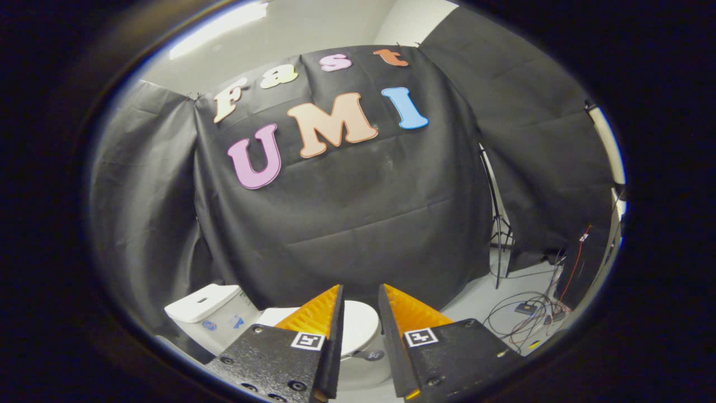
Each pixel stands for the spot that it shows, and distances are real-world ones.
Straight-line distance, pixel [243, 206] to pixel [477, 93]?
1.335 metres
Pixel [291, 279] is how far from the camera?
0.678 metres
Guess how far pixel [251, 192] is from the lens.
0.687 metres
How much is the distance from pixel [291, 279] to pixel [288, 161]?
0.583 metres
